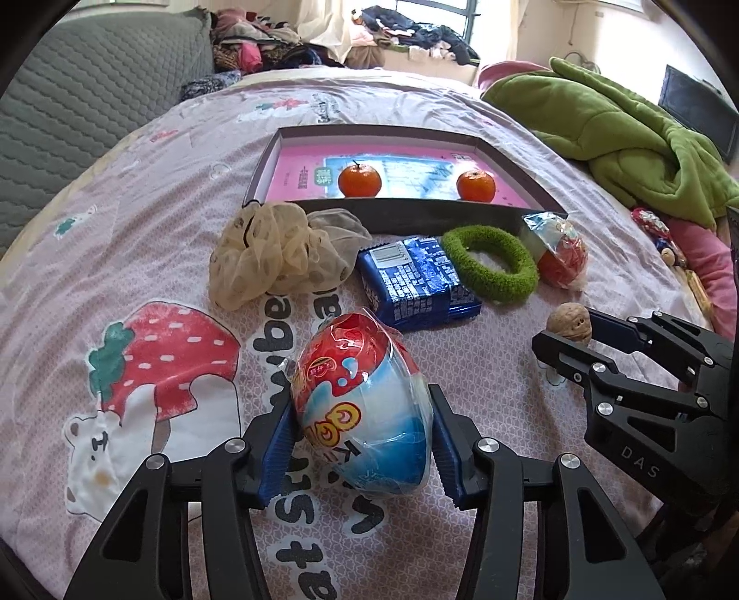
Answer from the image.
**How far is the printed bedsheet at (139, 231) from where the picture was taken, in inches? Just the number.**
8.1

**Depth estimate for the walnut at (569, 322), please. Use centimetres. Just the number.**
13.4

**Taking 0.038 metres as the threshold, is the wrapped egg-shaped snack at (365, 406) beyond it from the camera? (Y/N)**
Y

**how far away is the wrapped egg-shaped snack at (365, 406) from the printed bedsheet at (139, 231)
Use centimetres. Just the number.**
27.7

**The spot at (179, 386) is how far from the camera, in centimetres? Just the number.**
12.4

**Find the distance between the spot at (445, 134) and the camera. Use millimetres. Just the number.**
347

